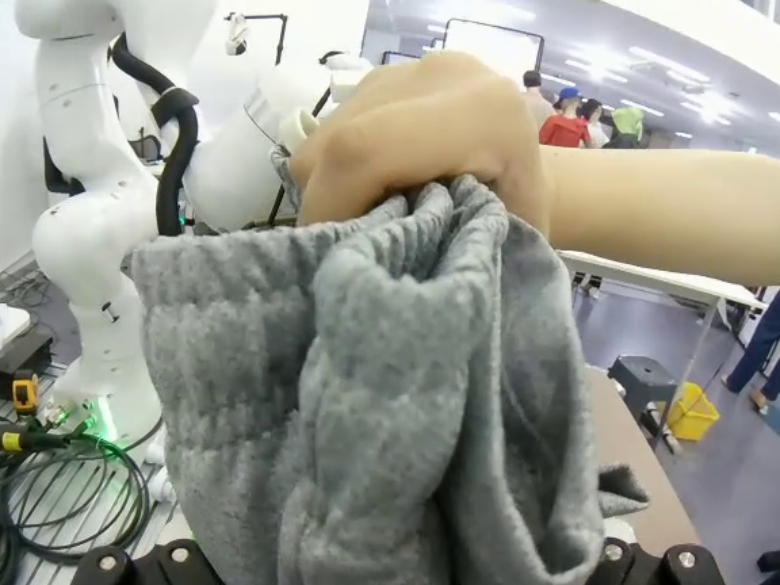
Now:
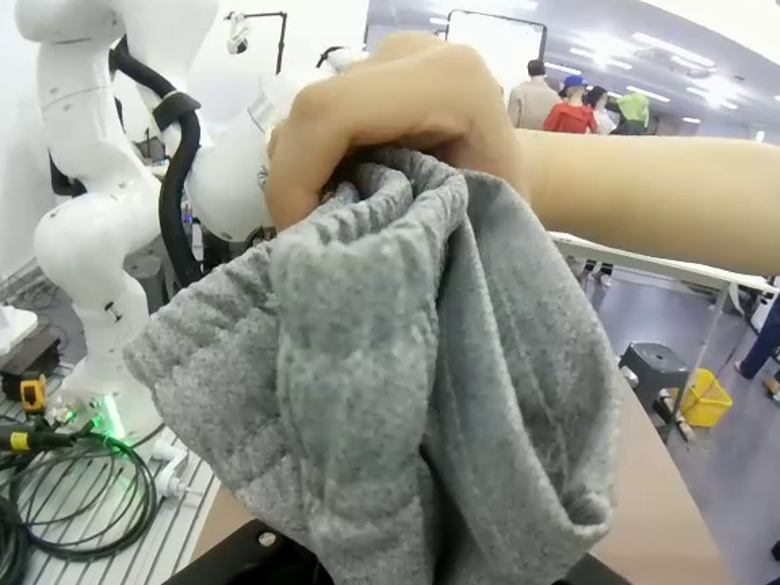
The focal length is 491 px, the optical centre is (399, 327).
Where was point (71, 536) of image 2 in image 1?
[62, 540]
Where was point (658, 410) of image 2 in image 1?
[646, 423]
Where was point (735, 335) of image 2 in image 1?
[723, 349]
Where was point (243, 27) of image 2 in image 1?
[242, 28]
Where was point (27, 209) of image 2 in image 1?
[19, 203]
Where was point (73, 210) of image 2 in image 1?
[73, 208]
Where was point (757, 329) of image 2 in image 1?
[744, 344]
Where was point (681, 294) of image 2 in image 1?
[670, 308]
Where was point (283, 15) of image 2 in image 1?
[283, 18]
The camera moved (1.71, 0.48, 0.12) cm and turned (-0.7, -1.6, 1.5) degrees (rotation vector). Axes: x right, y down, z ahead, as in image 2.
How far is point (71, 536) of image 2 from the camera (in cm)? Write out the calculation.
Same point in image 1: (62, 540)
Lens distortion: too large to triangulate
Estimated depth ≈ 50.9 cm
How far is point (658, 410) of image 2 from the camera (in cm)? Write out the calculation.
Same point in image 1: (646, 423)
Lens distortion: too large to triangulate
Estimated depth ≈ 204.7 cm
